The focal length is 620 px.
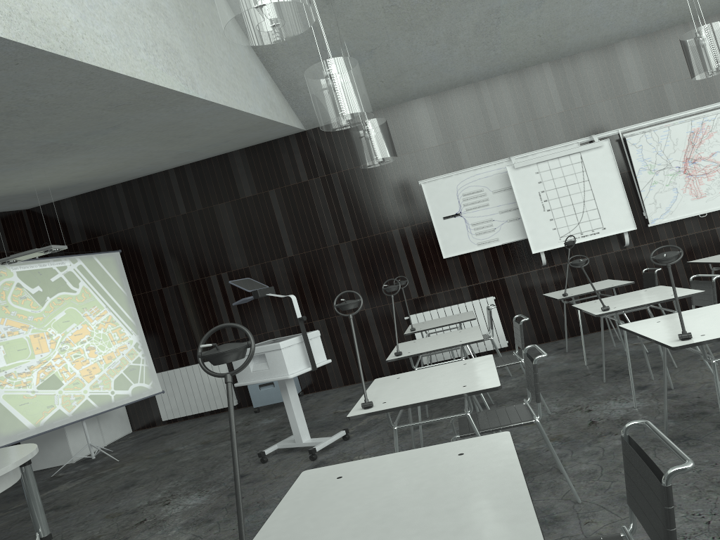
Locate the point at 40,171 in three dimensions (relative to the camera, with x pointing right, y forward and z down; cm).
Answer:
(-284, 555, -88)

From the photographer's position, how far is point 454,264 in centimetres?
764

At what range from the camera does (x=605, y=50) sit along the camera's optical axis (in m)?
7.40

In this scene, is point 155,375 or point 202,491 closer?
point 202,491

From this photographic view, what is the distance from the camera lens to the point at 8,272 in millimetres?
6449

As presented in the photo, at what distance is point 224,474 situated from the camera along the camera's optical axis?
4988 mm

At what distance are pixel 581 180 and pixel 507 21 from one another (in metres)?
1.97

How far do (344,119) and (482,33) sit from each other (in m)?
3.43

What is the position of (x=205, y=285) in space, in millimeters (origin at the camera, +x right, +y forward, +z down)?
(-2012, 8127, 206)

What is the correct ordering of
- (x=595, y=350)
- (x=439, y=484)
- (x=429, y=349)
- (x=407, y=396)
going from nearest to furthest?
1. (x=439, y=484)
2. (x=407, y=396)
3. (x=429, y=349)
4. (x=595, y=350)

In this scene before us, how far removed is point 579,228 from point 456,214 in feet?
4.69

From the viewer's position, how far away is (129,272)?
829 centimetres

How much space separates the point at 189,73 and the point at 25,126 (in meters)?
1.07

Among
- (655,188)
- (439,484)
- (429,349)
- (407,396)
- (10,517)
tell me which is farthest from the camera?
(655,188)

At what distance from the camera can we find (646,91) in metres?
7.32

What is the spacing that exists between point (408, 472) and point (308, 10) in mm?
1801

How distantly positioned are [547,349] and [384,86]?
11.8 ft

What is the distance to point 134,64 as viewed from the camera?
3.36 metres

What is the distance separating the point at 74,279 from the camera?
7.02 m

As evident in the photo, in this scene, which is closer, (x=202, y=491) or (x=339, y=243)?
(x=202, y=491)

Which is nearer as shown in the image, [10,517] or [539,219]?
[10,517]

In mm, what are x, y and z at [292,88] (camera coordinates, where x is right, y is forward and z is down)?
(-769, 7063, -2051)

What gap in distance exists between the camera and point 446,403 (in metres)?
5.58
